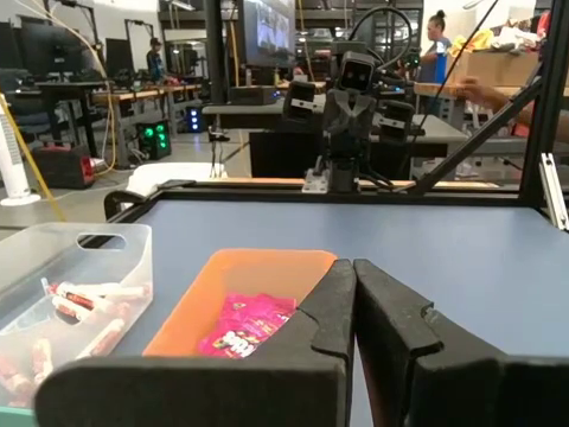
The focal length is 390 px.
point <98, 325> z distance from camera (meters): 0.36
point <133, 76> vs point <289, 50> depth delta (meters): 3.19
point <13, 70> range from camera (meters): 3.99
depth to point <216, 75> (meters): 1.21
